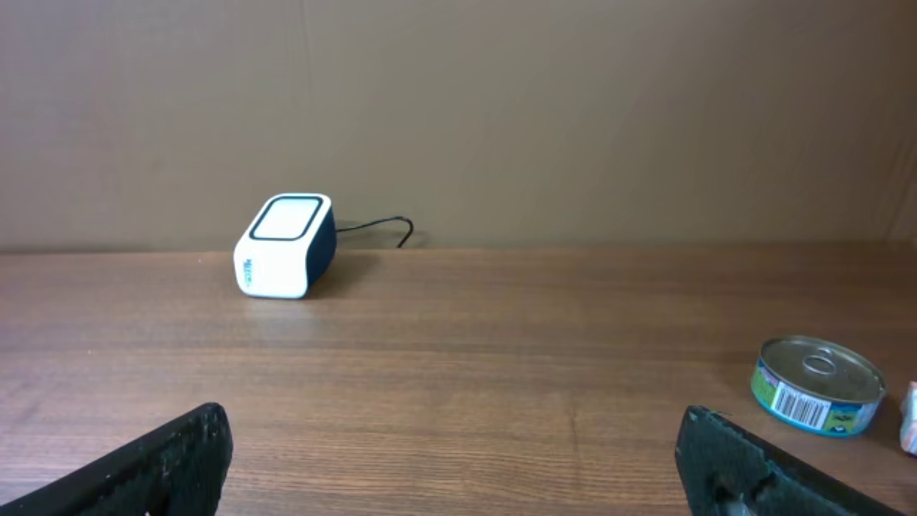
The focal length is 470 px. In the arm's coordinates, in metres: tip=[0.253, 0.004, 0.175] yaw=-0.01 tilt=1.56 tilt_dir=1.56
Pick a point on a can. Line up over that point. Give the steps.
Can: at (820, 387)
Going straight down, the gripper lands: below the picture
Error right in the picture: about 0.253 m
Error up in the picture: about 0.186 m
Picture right, in the arm's axes = (cos(yaw), sin(yaw)) = (cos(-0.01), sin(-0.01)) = (1.000, -0.010)
Picture up, in the arm's axes = (-sin(yaw), cos(yaw)) = (0.010, 1.000)
Move = error right * picture right + error up * picture up = 0.253 * (1.000, -0.010) + 0.186 * (0.010, 1.000) = (0.255, 0.183) m
Goal = tip + move = (0.253, 0.004) + (0.255, 0.183) = (0.508, 0.187) m
Distance to move = sqrt(0.255^2 + 0.183^2) = 0.314 m
Lined up to begin with (within 0.02 m)? 0.314 >= 0.02, so no
